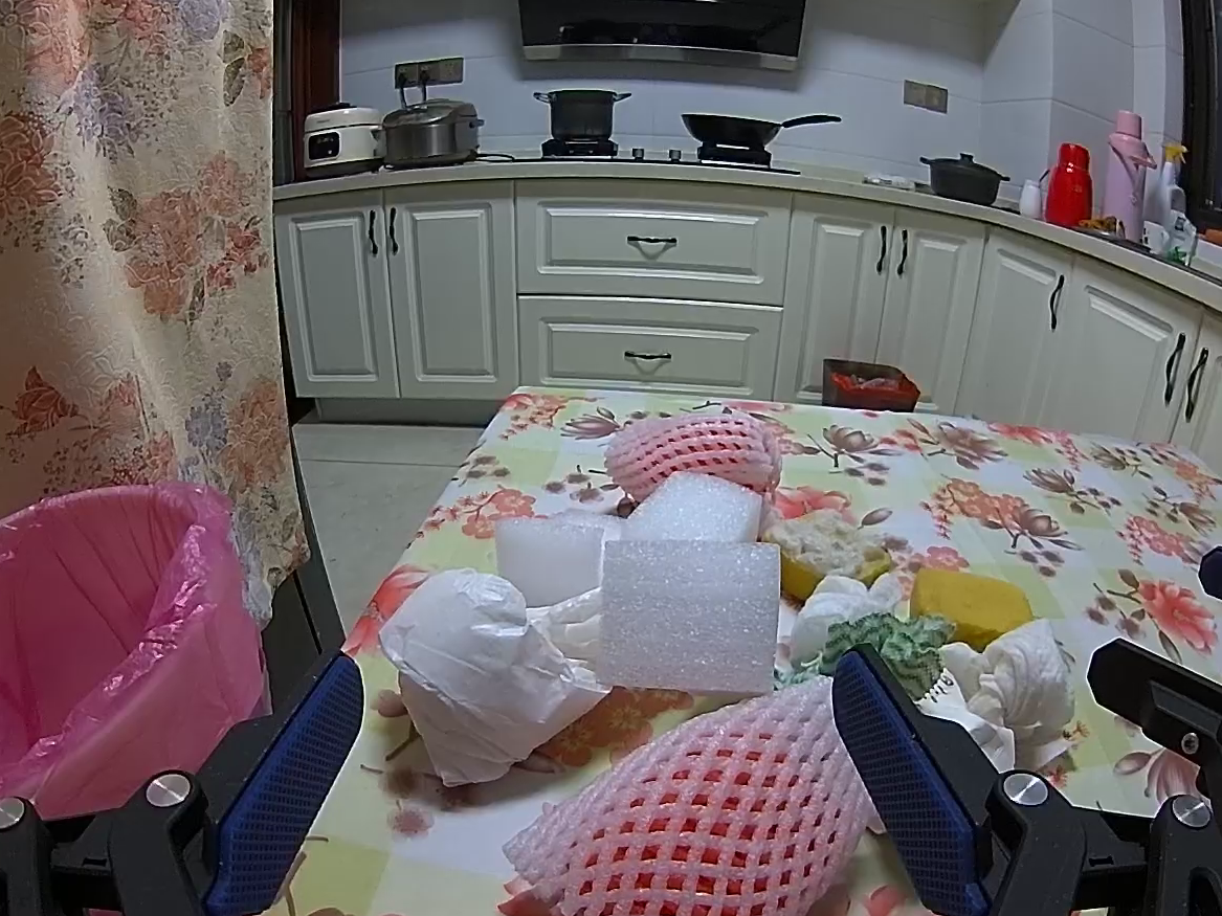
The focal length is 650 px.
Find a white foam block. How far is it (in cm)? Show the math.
Location: (686, 609)
Edges: (603, 609), (775, 621)
Span in pixels = √((775 − 603)² + (621 − 609)²) = 172 px
Real span ≈ 5.9 cm
Distance from the camera = focal length × real span ÷ span in pixels = 650 × 5.9 ÷ 172 = 22.3 cm
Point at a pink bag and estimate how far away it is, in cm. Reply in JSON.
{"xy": [74, 652], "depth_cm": 30.3}
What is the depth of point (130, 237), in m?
0.37
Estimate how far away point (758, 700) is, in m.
0.20
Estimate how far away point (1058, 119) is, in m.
1.29
